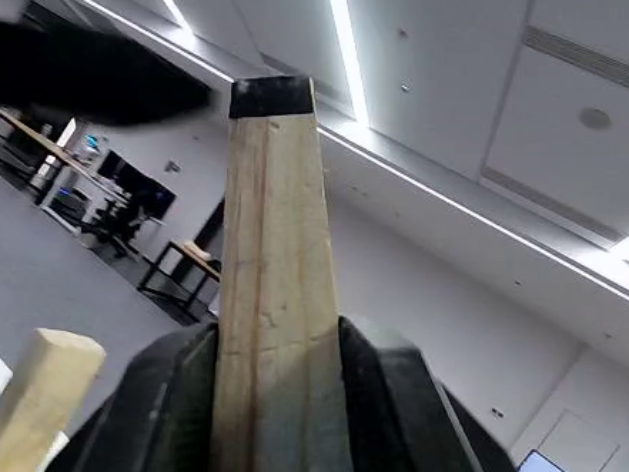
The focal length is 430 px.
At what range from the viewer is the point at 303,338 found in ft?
0.306

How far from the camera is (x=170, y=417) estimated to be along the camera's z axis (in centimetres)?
6.2

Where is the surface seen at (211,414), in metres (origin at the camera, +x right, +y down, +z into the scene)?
(-0.020, 0.035, 0.081)

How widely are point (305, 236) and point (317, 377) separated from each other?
0.038 m

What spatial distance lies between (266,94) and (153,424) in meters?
0.111

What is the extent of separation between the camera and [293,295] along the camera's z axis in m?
0.101

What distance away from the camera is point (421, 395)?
0.064 meters

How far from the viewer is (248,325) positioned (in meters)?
0.095

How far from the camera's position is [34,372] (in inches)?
8.34

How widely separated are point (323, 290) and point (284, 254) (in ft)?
0.047

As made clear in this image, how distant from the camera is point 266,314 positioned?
0.097m

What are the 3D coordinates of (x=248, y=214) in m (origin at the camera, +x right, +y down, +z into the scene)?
(-0.018, -0.006, 0.116)

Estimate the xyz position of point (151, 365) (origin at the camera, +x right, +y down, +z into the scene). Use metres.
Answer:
(-0.028, 0.022, 0.071)

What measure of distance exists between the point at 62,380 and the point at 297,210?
191mm

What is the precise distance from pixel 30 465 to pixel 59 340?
0.069 metres

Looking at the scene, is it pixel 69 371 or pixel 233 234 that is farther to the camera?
pixel 69 371

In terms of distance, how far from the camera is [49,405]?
21.9 centimetres

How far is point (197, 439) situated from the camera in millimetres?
72
